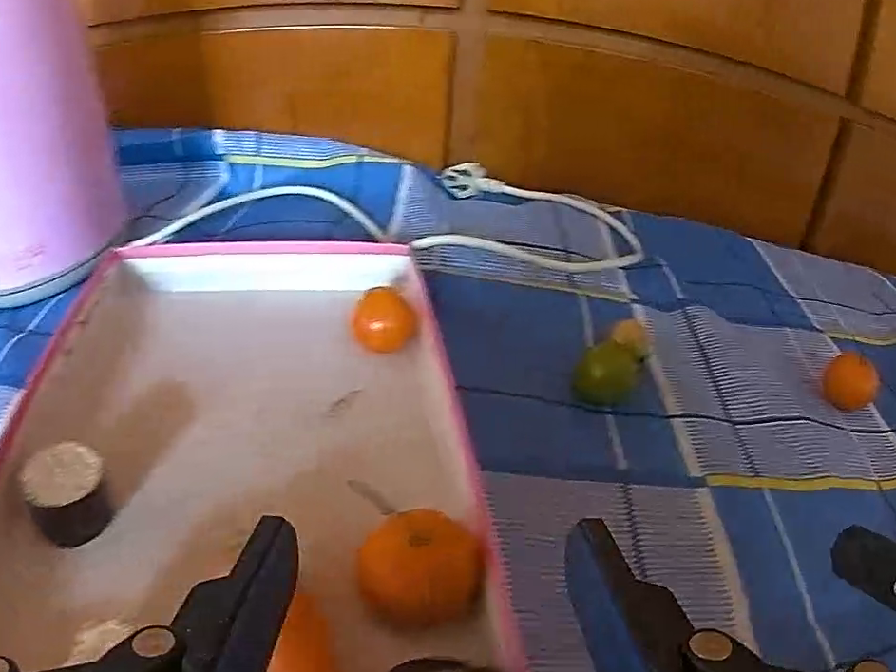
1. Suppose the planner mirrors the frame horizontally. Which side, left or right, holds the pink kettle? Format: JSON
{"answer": "right"}
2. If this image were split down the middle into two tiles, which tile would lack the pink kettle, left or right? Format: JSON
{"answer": "right"}
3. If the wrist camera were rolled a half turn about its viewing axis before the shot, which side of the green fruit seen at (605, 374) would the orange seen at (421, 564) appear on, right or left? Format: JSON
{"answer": "right"}
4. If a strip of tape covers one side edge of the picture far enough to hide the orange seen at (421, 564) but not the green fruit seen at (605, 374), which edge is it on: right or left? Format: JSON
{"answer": "left"}
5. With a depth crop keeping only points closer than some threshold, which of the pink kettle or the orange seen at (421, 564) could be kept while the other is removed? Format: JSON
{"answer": "the orange"}
